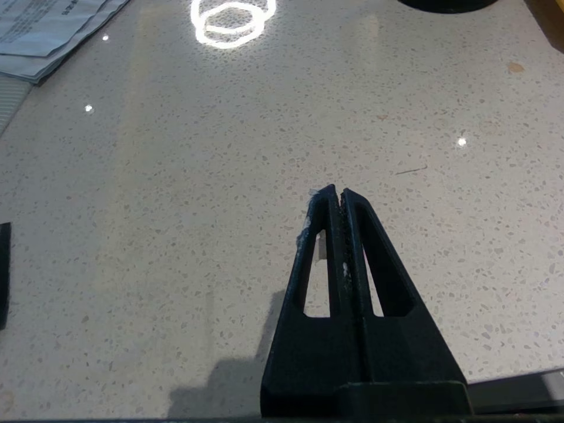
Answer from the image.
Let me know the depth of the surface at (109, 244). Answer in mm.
284 mm.
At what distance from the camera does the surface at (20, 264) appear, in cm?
28.3 cm.
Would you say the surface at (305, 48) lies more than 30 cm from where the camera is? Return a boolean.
True
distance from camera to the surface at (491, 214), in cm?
25.9 cm.
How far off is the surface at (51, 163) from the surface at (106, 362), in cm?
18.4 cm.
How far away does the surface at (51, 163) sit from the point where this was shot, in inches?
13.0 in.
